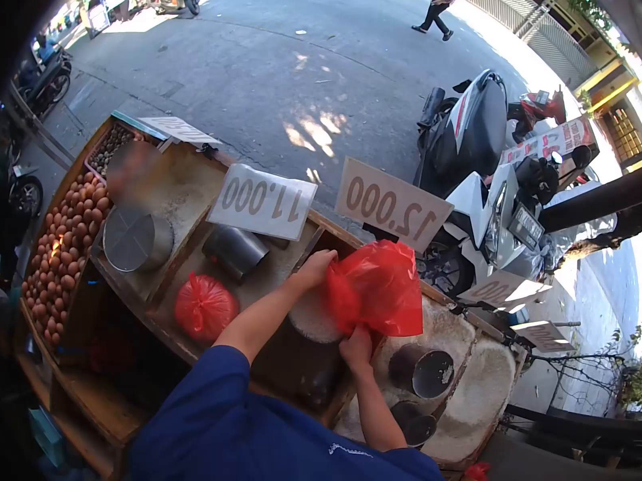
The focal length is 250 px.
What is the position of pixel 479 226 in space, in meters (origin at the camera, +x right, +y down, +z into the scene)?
(0.672, -0.064, 0.896)

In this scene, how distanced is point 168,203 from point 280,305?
1.797 feet

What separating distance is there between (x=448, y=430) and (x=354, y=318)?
0.541 meters

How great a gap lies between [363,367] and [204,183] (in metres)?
0.719

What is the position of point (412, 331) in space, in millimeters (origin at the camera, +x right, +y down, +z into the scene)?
(226, 230, 558)

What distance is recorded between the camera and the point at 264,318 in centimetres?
39.9

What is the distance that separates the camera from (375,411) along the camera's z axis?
0.419m

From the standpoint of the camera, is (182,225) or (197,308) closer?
(197,308)

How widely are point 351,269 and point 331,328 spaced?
0.161 metres

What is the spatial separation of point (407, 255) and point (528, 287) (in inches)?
12.59

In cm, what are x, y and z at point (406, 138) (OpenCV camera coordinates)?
(67.9, -84.9, 181.8)

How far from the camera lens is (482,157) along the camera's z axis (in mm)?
1118

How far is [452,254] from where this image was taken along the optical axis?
1170 mm

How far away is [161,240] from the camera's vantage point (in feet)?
2.154

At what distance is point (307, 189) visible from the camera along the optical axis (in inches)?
20.49

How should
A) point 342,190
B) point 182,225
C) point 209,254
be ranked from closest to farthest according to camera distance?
point 342,190 < point 209,254 < point 182,225

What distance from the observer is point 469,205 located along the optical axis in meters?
0.943

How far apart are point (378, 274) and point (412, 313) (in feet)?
0.436

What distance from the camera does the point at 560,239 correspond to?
3.333 feet

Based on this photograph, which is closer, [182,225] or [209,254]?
[209,254]

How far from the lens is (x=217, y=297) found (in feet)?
1.878

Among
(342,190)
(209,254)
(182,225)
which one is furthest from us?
(182,225)
